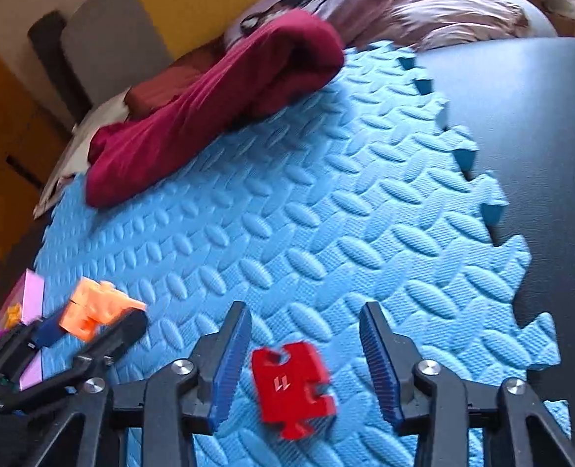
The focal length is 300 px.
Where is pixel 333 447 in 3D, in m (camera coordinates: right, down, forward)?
(0.020, 0.100, 0.115)

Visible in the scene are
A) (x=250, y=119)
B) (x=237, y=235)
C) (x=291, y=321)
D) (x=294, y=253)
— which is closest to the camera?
(x=291, y=321)

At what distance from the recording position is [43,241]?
1.221 feet

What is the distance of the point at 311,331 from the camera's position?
15.0cm

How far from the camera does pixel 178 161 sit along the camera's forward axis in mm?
272

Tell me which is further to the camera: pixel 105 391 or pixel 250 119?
pixel 250 119

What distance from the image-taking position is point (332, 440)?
0.12 meters

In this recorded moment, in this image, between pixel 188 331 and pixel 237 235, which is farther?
pixel 237 235

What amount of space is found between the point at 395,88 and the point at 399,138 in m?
0.07

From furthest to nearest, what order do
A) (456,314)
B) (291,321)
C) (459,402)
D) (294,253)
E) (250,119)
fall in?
1. (250,119)
2. (294,253)
3. (291,321)
4. (456,314)
5. (459,402)

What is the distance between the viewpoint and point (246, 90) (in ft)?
0.74

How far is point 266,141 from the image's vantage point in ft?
0.80

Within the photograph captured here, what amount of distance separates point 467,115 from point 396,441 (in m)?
0.22

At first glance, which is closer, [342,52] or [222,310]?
[222,310]

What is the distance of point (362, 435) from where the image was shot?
11.3 centimetres

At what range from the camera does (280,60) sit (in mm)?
207

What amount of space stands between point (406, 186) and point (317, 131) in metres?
0.09

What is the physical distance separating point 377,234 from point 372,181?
0.04 meters

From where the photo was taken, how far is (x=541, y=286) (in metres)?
0.11

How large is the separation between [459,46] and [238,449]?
422mm

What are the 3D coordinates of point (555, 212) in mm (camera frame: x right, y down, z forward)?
(157, -12, 126)

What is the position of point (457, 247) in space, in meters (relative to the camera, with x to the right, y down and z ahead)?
(0.088, 0.008, 0.141)
